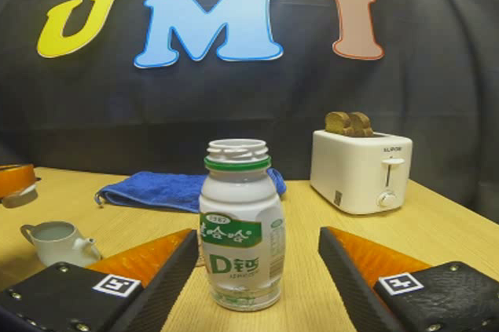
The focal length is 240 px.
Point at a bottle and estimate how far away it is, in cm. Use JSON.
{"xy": [240, 201], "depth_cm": 14.4}
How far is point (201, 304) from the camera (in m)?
0.179
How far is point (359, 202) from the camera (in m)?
0.339
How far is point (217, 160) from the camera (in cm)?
14.7
